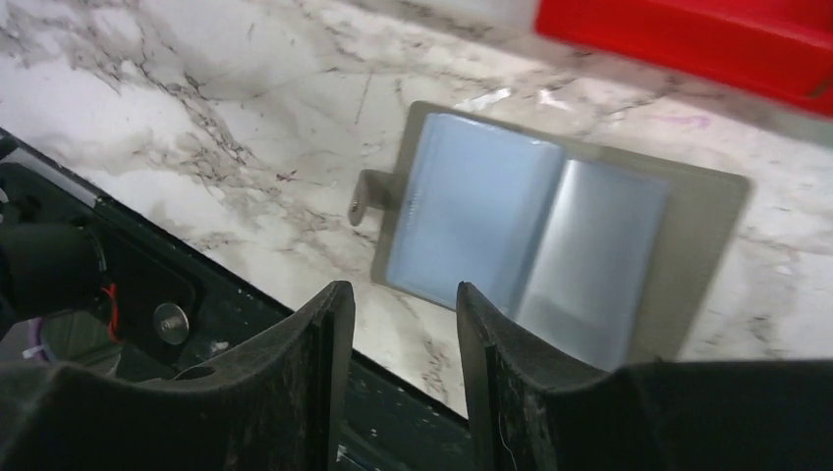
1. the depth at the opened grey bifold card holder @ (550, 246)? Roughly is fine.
22 cm
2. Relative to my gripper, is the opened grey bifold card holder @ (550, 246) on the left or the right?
Right
